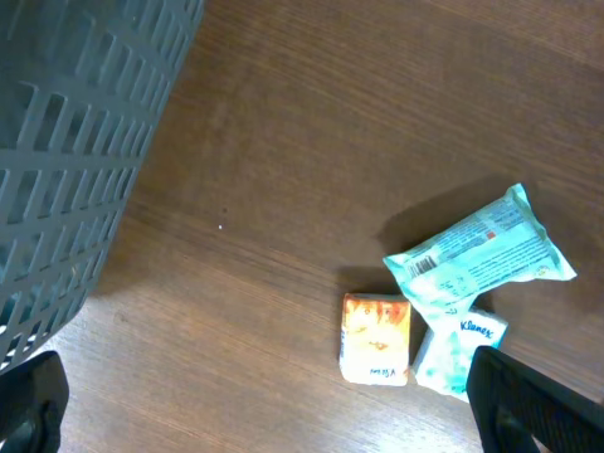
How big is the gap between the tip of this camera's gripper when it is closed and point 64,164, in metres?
0.185

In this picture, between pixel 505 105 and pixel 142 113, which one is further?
pixel 505 105

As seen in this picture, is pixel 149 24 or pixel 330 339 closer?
pixel 149 24

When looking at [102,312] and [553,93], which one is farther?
[102,312]

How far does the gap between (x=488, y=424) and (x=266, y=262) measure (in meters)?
0.294

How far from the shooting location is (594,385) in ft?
1.229

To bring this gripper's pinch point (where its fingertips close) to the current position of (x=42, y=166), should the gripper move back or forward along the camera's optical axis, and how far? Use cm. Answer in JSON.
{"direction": "forward", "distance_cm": 9.8}

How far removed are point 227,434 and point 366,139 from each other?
1.009 feet

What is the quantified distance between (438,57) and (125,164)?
27.5cm

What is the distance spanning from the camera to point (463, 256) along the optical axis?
0.336 meters

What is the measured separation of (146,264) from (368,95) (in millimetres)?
253

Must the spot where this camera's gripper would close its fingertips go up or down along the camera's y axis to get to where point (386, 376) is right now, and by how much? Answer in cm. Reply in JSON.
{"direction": "down", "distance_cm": 9.5}

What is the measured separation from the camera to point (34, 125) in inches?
6.83

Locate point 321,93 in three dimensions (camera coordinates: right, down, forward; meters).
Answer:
(0.016, -0.116, 0.358)

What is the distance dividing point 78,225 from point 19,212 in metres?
0.084

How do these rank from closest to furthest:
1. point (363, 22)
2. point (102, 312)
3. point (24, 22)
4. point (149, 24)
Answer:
point (24, 22)
point (149, 24)
point (363, 22)
point (102, 312)

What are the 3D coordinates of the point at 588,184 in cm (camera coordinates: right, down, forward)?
(24.0, -3.5, 36.0)

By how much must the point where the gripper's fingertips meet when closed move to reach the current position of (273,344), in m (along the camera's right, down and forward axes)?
(-0.019, 0.076, 0.285)

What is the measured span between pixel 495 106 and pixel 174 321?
13.52 inches

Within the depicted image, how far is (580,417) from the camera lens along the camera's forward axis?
0.068m

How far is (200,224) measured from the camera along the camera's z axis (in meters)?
0.371

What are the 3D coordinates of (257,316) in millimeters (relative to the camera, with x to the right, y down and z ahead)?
(-42, 84, 377)

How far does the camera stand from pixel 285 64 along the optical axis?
0.357 m

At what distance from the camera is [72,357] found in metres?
0.386

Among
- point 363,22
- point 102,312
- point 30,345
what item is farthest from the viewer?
point 102,312

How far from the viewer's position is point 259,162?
36.5cm

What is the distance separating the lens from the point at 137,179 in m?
0.368
